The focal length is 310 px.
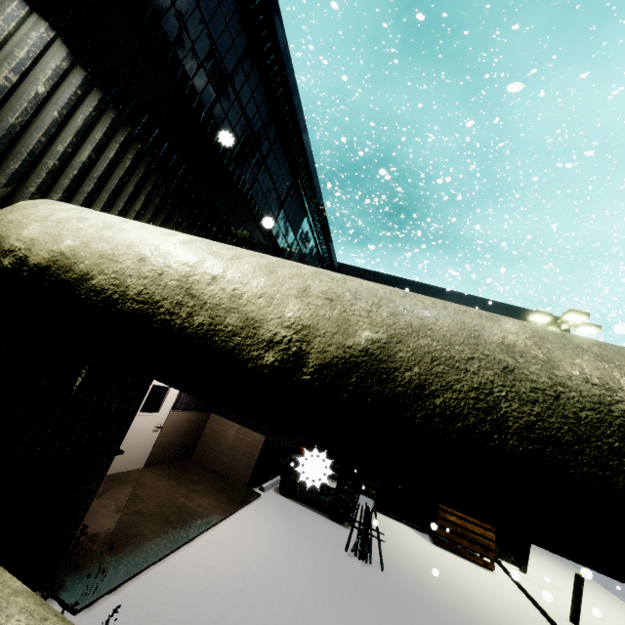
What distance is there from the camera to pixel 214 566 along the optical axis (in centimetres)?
517

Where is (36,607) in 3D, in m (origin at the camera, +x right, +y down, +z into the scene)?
(-1.21, 1.30, 1.37)

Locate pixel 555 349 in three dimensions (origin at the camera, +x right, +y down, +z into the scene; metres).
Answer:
(1.07, 0.16, 1.37)

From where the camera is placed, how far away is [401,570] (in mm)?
7801

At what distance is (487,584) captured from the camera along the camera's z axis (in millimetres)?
9117

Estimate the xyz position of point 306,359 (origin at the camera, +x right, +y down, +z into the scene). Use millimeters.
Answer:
(-30, 225, 1484)

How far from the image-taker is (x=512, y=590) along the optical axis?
941 cm

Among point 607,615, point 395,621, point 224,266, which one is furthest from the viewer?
point 607,615

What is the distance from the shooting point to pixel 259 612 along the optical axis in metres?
4.55

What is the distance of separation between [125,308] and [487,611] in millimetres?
10437

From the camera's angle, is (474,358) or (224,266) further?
(224,266)

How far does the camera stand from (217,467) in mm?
9547

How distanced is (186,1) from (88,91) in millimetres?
1725

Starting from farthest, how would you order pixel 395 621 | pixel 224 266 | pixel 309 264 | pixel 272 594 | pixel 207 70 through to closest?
1. pixel 309 264
2. pixel 395 621
3. pixel 272 594
4. pixel 207 70
5. pixel 224 266

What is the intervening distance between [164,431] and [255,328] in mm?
8028

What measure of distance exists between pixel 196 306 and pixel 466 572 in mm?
12193

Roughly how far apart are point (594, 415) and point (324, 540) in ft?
28.0

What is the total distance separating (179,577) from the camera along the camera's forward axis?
4.62m

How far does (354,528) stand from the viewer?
30.9 feet

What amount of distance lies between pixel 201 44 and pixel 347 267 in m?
14.6

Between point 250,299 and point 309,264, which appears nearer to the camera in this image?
point 250,299

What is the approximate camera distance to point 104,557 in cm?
438

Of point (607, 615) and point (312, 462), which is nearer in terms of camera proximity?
point (312, 462)
